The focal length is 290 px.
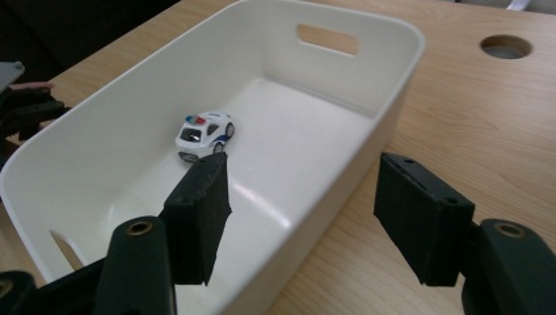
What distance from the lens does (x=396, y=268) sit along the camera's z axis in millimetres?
200

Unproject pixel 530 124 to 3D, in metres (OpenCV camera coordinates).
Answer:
(0.227, -0.030, 0.254)

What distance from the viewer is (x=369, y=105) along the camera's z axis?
0.288 m

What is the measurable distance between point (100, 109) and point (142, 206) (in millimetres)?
94

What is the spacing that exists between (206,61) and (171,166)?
11.3cm

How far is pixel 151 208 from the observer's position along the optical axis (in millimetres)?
264

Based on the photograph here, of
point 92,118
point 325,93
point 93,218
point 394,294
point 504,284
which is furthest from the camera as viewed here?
point 325,93

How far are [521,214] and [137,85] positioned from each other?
0.322 metres

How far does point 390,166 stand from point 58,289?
0.092 meters

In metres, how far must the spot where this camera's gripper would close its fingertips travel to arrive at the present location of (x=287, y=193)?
0.142

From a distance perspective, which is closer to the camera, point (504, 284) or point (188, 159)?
point (504, 284)

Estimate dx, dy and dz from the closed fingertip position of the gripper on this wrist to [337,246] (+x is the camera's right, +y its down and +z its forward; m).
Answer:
(0.037, 0.061, 0.104)

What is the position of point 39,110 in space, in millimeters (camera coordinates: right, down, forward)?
(-256, -50, 305)

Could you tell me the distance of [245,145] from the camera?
29.4 cm

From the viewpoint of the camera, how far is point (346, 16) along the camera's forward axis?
244mm

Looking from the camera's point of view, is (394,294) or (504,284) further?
(394,294)

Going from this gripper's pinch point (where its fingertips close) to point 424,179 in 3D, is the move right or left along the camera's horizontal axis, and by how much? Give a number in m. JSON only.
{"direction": "right", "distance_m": 0.033}

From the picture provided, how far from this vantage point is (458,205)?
0.225ft

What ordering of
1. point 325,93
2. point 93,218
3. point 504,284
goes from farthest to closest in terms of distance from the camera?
point 325,93 → point 93,218 → point 504,284

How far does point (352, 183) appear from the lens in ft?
0.688

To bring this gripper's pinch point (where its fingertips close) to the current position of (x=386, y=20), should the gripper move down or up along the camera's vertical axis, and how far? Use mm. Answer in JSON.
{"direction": "up", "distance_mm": 115}

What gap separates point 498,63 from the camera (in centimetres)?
30.8

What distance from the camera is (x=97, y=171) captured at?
9.82 inches

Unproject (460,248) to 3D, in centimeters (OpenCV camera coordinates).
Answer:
(4.7, 2.3, 7.2)

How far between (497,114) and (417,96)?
72mm

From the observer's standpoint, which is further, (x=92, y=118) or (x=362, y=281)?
(x=92, y=118)

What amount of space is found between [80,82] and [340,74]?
397 millimetres
